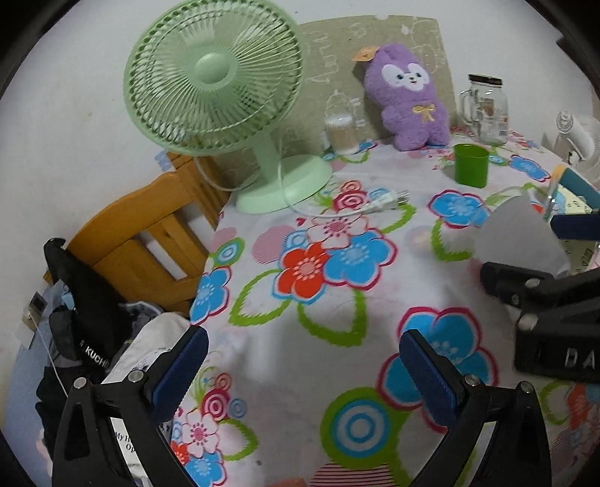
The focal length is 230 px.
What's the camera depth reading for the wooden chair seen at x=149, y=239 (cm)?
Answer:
The camera is 51.5 centimetres from the wooden chair seen at x=149, y=239.
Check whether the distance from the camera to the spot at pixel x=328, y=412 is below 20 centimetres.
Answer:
Yep.
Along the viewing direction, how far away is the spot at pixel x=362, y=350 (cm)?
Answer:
It's 15.1 centimetres away.
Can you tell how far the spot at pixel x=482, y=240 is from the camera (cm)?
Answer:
17.2 centimetres.
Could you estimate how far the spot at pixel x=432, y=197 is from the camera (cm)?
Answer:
Around 23.8 centimetres.
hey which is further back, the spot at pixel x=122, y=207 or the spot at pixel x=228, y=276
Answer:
The spot at pixel x=122, y=207 is further away.
